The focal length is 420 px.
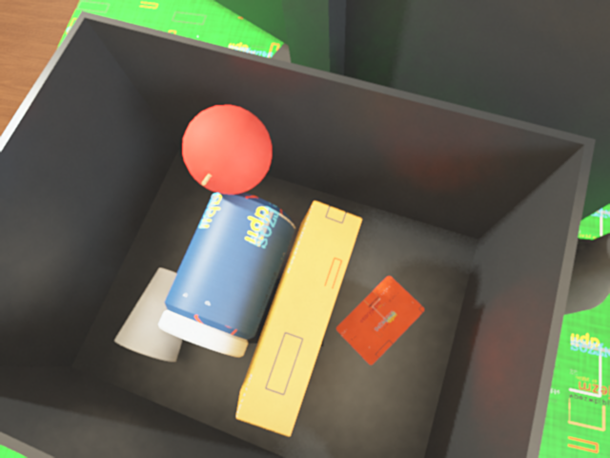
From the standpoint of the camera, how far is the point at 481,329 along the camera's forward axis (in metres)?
0.364

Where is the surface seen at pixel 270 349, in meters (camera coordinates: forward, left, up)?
(0.303, 0.025, -0.088)

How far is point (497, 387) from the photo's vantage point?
29.0 cm

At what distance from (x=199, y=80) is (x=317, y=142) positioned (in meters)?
0.120

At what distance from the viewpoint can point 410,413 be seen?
1.406ft

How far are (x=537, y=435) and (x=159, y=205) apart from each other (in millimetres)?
450

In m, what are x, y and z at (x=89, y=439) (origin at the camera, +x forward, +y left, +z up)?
(0.283, 0.146, -0.143)

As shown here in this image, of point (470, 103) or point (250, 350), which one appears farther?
point (250, 350)

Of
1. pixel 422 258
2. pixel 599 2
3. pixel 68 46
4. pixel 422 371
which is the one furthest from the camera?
pixel 422 258

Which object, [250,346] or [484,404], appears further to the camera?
[250,346]

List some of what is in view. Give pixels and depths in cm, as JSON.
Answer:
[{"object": "jar", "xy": [228, 273], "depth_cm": 33.1}, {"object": "card", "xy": [379, 320], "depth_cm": 45.9}, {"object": "cup", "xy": [147, 322], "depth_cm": 41.5}, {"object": "box", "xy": [297, 320], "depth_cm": 30.9}]

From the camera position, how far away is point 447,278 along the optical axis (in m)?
0.469

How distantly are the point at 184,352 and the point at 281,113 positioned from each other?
282 millimetres

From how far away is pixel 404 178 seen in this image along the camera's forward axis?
0.406 meters

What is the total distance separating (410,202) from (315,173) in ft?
0.356

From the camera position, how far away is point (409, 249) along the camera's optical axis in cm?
48.2

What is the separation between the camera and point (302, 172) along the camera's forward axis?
18.78 inches

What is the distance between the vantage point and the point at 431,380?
0.437 m
